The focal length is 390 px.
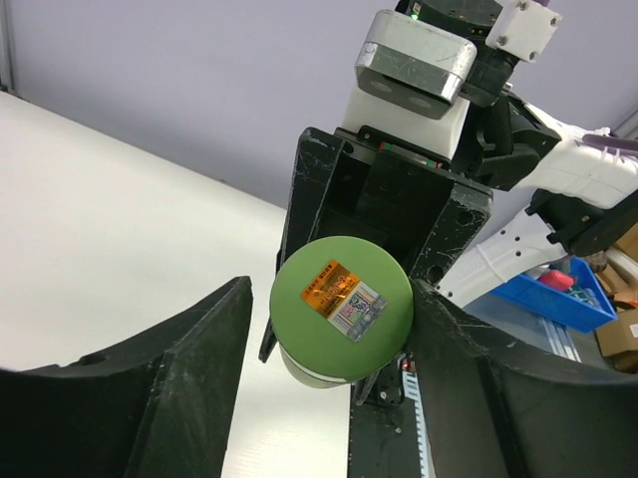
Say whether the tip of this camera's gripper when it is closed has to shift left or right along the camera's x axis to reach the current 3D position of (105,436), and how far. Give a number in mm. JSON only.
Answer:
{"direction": "left", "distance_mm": 34}

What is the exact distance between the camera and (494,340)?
8.8cm

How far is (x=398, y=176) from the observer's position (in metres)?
0.20

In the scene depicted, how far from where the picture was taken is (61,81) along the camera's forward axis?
71.6cm

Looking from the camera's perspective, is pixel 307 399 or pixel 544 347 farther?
pixel 544 347

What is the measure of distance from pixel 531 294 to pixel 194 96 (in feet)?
2.73

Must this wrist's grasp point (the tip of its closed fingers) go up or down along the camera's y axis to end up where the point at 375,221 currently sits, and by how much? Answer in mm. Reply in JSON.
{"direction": "up", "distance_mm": 29}

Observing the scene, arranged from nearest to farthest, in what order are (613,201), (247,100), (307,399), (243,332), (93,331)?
(243,332), (613,201), (93,331), (307,399), (247,100)

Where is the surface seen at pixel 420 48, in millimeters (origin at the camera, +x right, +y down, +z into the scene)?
(36, -72, 145)

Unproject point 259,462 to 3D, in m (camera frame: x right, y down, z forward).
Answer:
(-0.079, 0.274, 0.474)

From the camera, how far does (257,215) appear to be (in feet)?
2.46

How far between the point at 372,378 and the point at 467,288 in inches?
14.03

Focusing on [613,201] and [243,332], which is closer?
[243,332]

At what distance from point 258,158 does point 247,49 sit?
8.39 inches

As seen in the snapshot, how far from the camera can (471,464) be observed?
0.272 feet

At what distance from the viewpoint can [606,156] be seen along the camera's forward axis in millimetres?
356

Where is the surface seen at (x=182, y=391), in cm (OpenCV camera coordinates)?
(-3.0, 3.3, 8.3)

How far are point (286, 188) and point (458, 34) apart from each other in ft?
2.34

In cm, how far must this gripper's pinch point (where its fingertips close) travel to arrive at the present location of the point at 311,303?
1.8

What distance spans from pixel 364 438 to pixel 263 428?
14.9 cm

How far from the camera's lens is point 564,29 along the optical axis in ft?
1.93

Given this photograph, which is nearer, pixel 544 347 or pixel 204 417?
pixel 204 417

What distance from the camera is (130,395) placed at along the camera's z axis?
61mm

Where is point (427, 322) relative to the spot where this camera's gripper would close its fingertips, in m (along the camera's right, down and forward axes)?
(0.030, 0.006, -0.031)

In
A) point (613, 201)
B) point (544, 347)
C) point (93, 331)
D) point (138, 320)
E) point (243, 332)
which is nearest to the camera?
point (243, 332)

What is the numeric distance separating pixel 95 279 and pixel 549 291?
892mm

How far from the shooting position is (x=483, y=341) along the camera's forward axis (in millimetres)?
87
